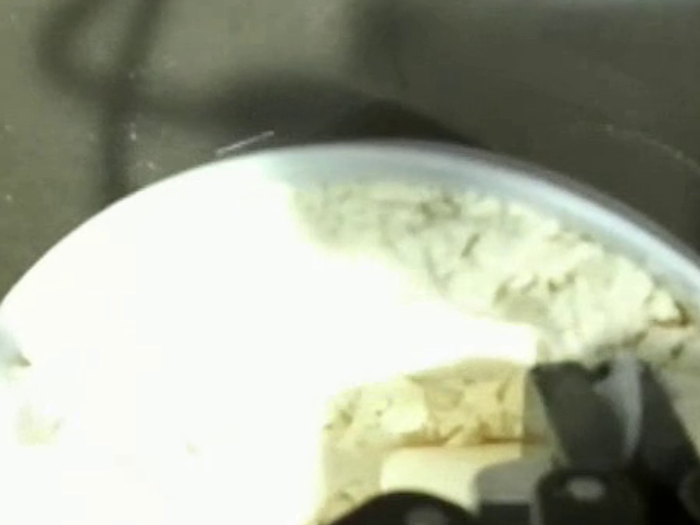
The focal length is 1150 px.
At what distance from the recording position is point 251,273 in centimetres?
18.5

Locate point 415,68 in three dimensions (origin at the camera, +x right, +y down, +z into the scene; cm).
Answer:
(1.4, -4.0, 23.9)

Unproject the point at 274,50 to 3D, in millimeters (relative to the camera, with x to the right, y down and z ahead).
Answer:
(-16, -44, 246)

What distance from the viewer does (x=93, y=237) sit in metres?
0.18

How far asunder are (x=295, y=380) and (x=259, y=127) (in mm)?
78

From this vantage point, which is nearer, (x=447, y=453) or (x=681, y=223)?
(x=447, y=453)

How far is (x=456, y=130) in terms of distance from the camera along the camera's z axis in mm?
240

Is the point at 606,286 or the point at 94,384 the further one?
the point at 94,384

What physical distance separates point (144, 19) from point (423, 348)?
0.11 metres

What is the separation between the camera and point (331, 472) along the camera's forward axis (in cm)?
19.2

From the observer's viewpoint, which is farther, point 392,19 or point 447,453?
point 392,19

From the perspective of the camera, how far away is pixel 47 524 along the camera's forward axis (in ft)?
0.64

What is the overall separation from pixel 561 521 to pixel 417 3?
5.57 inches

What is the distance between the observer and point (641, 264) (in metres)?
0.17

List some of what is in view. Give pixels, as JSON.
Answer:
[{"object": "scoop", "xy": [442, 472]}]

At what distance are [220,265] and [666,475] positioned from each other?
8.1 centimetres

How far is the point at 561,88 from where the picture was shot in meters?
0.23

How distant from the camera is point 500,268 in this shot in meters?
0.18
